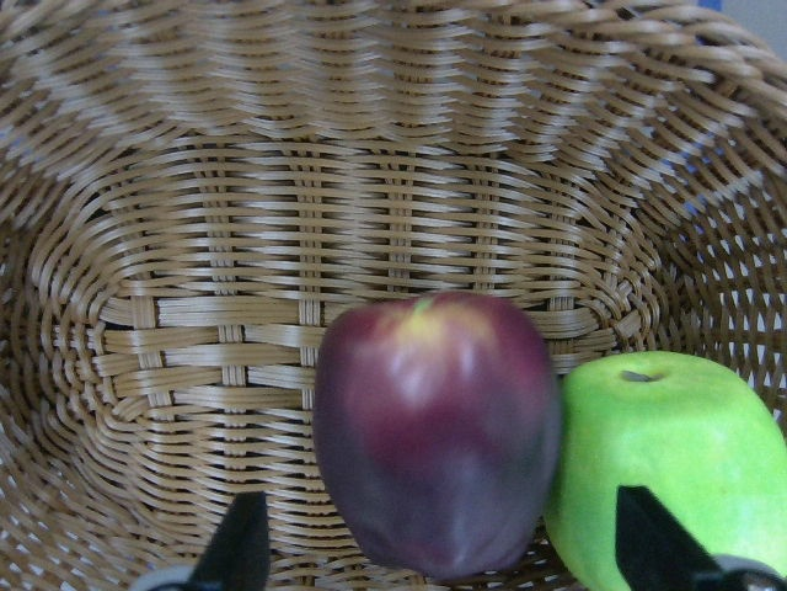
gripper translation to the dark apple at (x=438, y=400): 0 millimeters to the right / 27 millimeters up / 7 millimeters forward
wrist-cam vertical offset from the tool axis to the green apple at (x=665, y=421): 17 millimeters up
sideways move to the green apple at (x=665, y=421): 70 millimeters to the right
